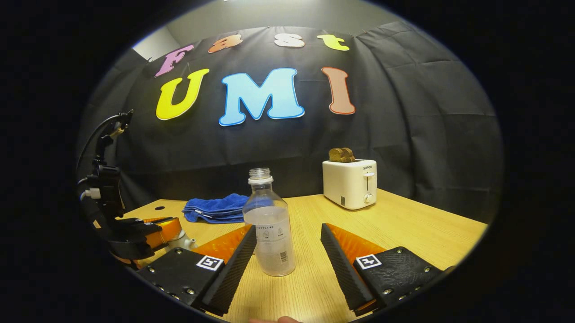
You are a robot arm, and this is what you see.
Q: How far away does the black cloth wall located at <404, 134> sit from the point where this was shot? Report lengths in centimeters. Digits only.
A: 61.5
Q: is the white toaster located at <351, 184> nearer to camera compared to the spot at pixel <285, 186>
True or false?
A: true
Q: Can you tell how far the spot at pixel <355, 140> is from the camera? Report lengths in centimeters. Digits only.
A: 59.4
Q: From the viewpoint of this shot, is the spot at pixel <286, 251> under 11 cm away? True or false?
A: false
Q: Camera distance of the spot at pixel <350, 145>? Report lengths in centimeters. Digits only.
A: 59.3
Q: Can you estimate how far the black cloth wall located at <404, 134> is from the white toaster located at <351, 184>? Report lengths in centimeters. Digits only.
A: 61.1
